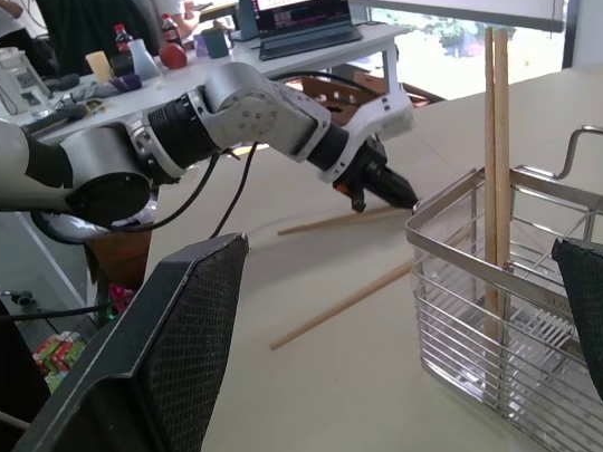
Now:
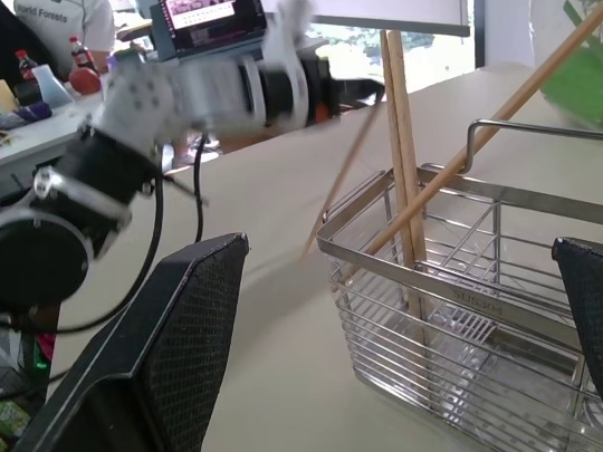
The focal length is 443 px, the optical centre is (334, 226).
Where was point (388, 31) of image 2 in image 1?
[497, 30]
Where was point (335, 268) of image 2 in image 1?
[418, 259]
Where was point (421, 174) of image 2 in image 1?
[513, 176]
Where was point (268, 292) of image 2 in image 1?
[339, 275]
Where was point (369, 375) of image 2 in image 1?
[436, 367]
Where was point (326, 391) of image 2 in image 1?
[391, 376]
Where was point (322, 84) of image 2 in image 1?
moved
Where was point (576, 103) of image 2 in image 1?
out of view
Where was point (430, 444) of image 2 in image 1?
[492, 442]
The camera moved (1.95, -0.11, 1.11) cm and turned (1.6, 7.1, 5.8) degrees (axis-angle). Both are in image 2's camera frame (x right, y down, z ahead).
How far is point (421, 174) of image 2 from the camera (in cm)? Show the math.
Same point in image 1: (513, 176)
Lens distortion: small
Corrected for the turn = (513, 176) rotated by (-1.6, -7.1, -5.8) degrees = (447, 176)
Parallax in x = 447 − 421 = 26 px
Pixels from centre = 447 − 334 = 113 px
Depth = (focal length × move right − pixels from centre × move ahead) ÷ parallax = (443 × 1.95 − 113 × 1.11) ÷ 26 = (863.85 − 125.43) ÷ 26 = 738.42 ÷ 26 = 28.4 cm
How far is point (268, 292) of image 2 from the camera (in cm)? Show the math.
Same point in image 1: (339, 275)
Lens distortion: small
Corrected for the turn = (339, 275) rotated by (-1.6, -7.1, -5.8) degrees = (290, 290)
Parallax in x = 290 − 268 = 22 px
Pixels from centre = 290 − 334 = -44 px
Depth = (focal length × move right − pixels from centre × move ahead) ÷ parallax = (443 × 1.95 − (-44) × 1.11) ÷ 22 = (863.85 − (-48.84)) ÷ 22 = 912.69 ÷ 22 = 41.5 cm
